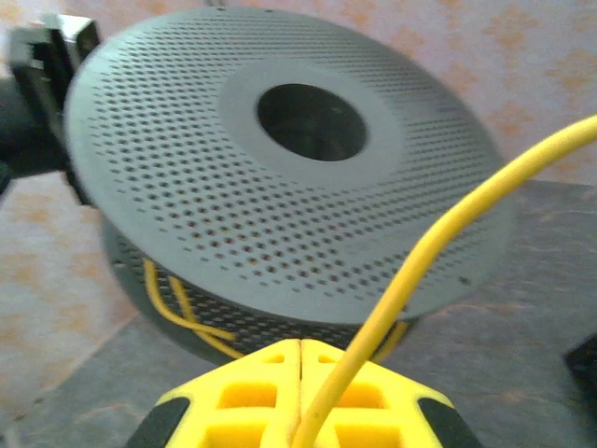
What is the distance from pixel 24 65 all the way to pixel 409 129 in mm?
188

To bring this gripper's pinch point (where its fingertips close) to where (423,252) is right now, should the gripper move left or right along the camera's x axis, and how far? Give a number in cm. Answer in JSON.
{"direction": "right", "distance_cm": 1.6}

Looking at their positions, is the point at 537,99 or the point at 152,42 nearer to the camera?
the point at 152,42

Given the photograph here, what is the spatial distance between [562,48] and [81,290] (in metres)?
0.793

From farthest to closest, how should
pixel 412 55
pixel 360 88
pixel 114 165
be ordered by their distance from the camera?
pixel 412 55
pixel 360 88
pixel 114 165

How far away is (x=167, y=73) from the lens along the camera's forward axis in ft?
0.521

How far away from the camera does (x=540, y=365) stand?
350mm

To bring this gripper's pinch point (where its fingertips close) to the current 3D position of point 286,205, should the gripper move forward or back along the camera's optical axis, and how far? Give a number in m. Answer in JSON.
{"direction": "forward", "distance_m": 0.044}

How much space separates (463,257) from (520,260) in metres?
0.370

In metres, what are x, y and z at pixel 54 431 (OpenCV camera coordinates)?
(-0.331, 0.282, 0.484)

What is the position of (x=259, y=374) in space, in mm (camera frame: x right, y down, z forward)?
(-8, 31, 73)

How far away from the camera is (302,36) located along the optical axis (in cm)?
20.2

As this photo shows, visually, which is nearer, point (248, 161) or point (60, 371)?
point (248, 161)

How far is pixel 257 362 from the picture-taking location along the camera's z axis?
7.8cm

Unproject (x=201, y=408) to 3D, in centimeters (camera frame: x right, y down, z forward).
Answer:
(-1.7, 3.2, 6.1)

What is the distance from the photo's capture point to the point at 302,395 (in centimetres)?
6.5

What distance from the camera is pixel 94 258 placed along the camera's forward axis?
2.070 ft

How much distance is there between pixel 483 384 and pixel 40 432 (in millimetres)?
565

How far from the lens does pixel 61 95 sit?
0.196 meters

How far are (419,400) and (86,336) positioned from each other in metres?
0.728

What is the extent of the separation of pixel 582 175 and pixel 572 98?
0.374 ft

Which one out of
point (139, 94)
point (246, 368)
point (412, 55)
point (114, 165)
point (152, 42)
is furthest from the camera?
point (412, 55)

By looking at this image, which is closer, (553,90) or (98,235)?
(553,90)

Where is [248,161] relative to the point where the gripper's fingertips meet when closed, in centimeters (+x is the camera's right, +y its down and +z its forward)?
(-2.1, -5.8, 5.0)

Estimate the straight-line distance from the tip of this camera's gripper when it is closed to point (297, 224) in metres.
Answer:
0.053

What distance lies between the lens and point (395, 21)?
53.8 cm

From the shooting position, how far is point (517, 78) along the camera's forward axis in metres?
0.487
